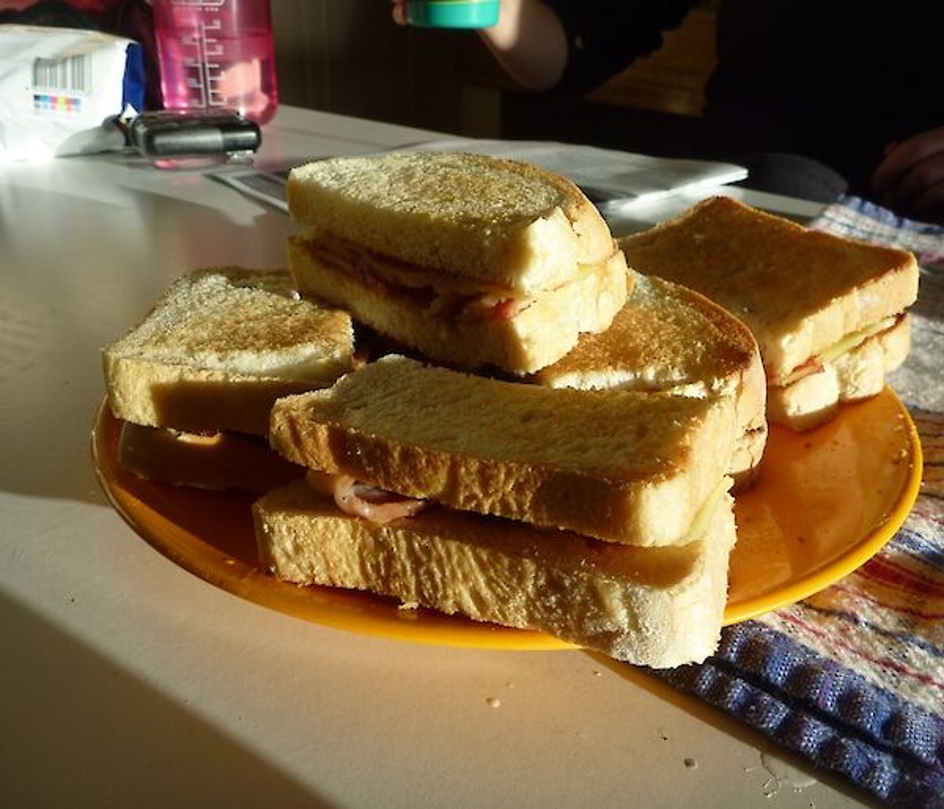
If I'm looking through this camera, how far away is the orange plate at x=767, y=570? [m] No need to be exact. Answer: 0.40
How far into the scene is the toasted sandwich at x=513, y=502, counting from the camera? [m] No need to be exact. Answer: 0.39
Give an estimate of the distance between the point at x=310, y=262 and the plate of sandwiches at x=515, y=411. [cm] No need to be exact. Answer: 14
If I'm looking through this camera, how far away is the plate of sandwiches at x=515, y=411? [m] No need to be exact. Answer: 0.42
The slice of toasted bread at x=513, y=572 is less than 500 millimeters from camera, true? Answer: yes
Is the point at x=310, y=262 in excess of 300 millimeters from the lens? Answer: yes
